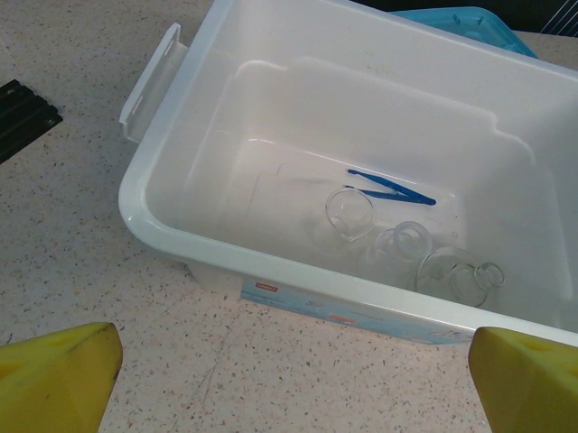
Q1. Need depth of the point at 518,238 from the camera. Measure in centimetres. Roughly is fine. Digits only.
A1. 32

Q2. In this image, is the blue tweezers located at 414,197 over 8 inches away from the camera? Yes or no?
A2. yes

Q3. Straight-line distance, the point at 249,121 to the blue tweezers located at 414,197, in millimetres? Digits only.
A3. 210

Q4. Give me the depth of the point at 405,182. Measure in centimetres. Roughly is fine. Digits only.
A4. 42

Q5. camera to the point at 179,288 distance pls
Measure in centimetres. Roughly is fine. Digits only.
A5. 33

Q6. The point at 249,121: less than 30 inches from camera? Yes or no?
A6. yes

